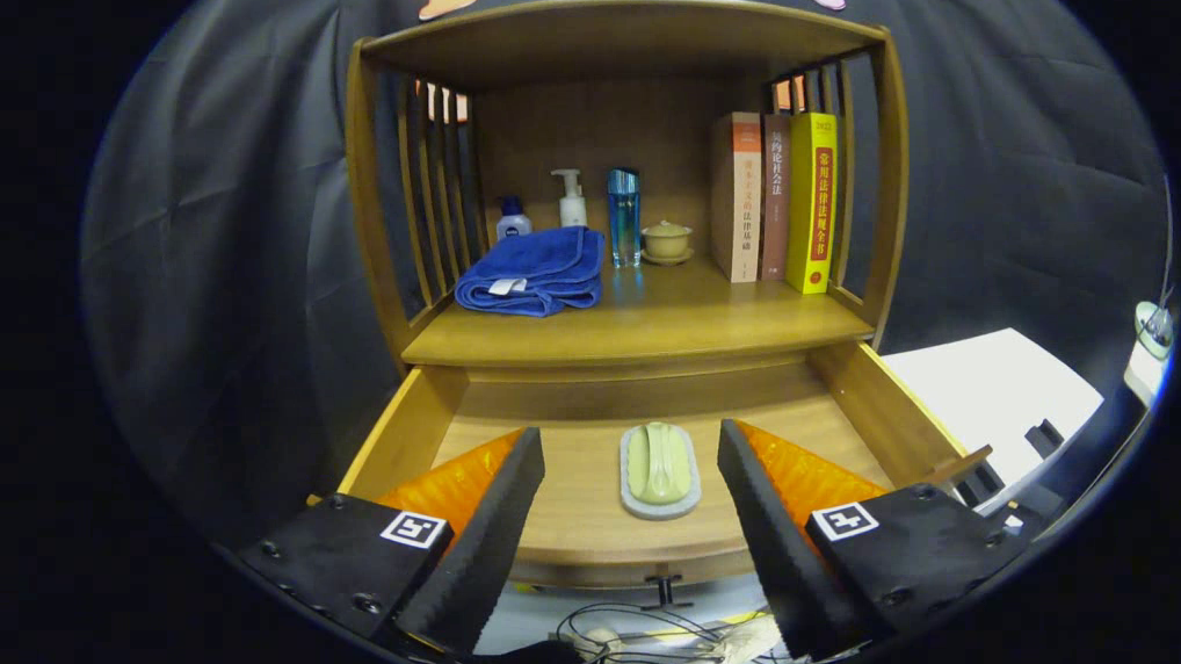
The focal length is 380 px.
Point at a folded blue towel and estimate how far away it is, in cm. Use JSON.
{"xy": [534, 274], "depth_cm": 47.1}
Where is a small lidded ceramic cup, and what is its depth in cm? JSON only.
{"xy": [667, 242], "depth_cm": 61.2}
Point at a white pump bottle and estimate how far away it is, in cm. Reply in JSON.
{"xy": [570, 199], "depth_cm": 62.6}
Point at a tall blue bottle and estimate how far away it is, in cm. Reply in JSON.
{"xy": [624, 216], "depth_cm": 62.2}
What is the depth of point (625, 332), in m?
0.414
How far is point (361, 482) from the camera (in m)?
0.220
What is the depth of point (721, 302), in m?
0.479
